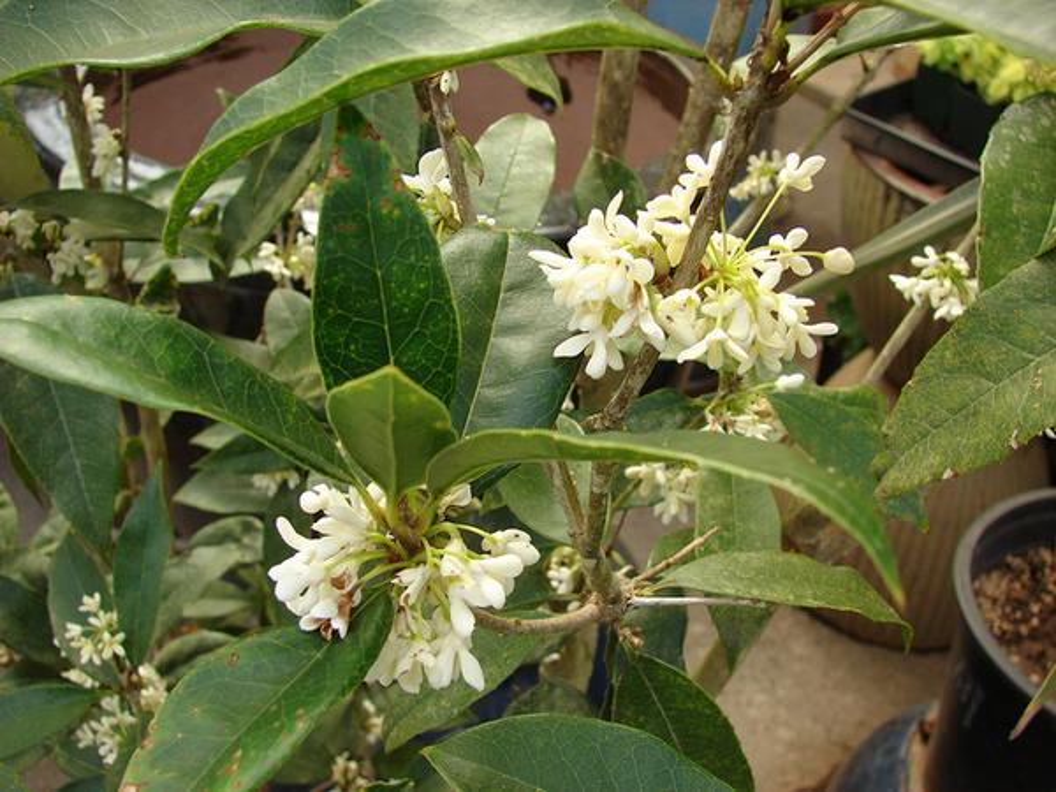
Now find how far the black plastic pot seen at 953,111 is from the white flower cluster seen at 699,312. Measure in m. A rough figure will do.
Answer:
0.81 meters
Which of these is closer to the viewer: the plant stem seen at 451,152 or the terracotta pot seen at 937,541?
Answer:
The plant stem
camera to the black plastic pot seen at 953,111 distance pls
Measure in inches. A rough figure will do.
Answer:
46 inches
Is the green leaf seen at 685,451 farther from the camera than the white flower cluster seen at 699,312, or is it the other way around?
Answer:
The white flower cluster
